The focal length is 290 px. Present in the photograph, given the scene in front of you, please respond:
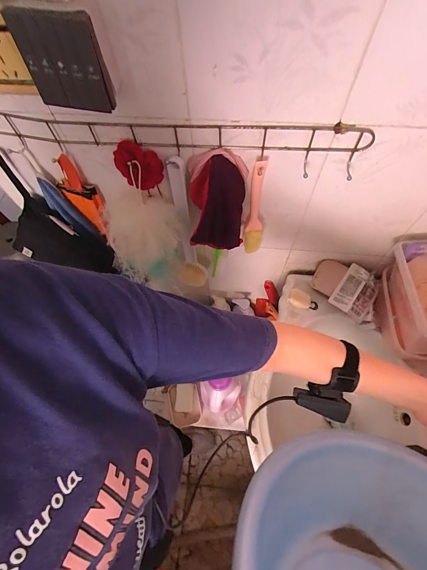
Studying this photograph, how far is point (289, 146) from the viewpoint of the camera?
0.395 meters

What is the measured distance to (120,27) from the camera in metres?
0.315

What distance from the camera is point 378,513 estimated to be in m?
0.436

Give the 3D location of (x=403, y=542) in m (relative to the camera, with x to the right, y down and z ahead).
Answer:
(0.274, 0.372, 0.413)

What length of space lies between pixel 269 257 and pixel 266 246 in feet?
0.156

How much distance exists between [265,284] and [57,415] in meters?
0.624

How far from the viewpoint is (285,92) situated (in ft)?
1.099

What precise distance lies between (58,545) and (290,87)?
0.461 m

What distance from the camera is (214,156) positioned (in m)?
0.406

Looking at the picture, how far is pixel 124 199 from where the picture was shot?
19.09 inches

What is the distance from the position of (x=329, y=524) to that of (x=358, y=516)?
0.154 feet

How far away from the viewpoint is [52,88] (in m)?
0.327

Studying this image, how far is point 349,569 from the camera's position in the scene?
0.409m

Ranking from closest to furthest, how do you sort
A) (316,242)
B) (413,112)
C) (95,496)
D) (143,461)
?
(95,496) < (143,461) < (413,112) < (316,242)

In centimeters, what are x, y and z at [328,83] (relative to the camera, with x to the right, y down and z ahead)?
(13.0, -22.8, 32.4)

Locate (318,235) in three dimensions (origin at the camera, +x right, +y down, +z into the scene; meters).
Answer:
(0.208, -0.099, 0.568)

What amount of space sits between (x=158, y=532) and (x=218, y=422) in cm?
54.6

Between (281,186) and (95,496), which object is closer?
(95,496)

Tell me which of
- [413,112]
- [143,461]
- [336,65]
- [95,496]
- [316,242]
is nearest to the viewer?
[95,496]

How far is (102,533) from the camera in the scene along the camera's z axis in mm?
212

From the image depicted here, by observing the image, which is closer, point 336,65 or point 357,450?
point 336,65

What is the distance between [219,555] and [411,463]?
0.982 m

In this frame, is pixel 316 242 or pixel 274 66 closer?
pixel 274 66
